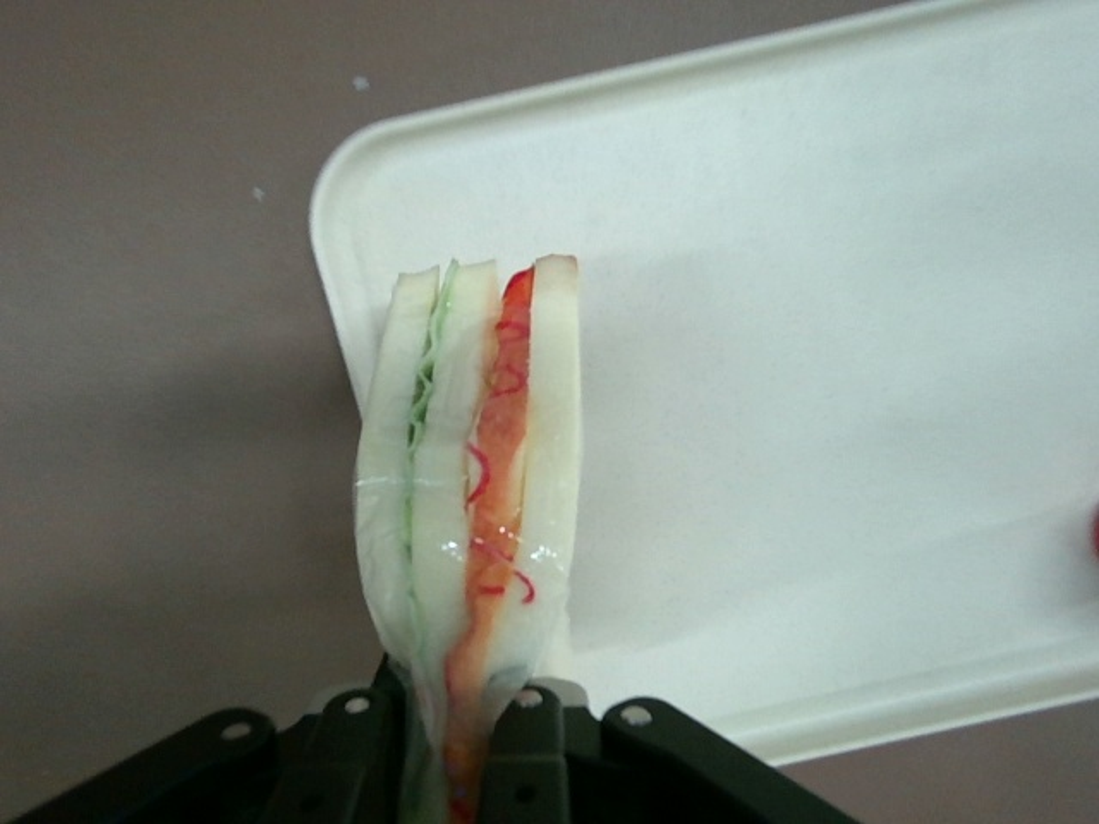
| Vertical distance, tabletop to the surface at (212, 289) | 0 cm. |
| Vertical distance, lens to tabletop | 25 cm. |
